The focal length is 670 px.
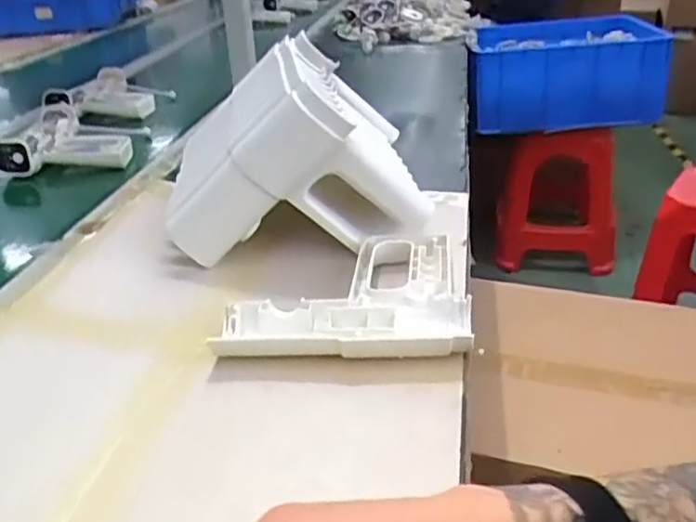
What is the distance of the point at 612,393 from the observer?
101.1 centimetres

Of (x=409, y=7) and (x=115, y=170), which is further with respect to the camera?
(x=409, y=7)

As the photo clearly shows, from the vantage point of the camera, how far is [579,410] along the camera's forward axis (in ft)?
3.38

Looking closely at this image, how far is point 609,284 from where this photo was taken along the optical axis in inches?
96.22

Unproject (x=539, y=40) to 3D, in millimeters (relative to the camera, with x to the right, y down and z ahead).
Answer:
(669, -772, 2354)

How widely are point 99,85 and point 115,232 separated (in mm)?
749

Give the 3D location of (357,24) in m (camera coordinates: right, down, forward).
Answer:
(0.028, -0.727, 2.069)

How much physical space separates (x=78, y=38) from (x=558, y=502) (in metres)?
2.75

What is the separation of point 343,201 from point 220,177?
12.6 centimetres

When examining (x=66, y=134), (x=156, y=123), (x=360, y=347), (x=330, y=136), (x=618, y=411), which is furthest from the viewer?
(x=156, y=123)

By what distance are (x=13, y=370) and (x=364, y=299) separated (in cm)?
29.3

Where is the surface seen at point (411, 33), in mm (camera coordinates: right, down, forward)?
(192, -689, 2043)

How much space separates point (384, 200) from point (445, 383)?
0.760ft

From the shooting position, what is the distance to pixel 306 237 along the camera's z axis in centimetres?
69.7

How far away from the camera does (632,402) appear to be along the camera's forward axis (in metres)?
1.00

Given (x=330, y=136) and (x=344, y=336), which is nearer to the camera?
(x=344, y=336)

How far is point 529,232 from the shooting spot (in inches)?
94.89

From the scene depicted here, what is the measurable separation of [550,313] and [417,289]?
694mm

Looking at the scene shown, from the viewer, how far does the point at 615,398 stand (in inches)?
39.66

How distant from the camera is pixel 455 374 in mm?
532

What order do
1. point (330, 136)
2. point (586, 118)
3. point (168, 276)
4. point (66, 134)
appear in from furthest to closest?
1. point (586, 118)
2. point (66, 134)
3. point (168, 276)
4. point (330, 136)

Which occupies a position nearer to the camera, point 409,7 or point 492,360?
point 492,360

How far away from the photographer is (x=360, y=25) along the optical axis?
2.05 metres
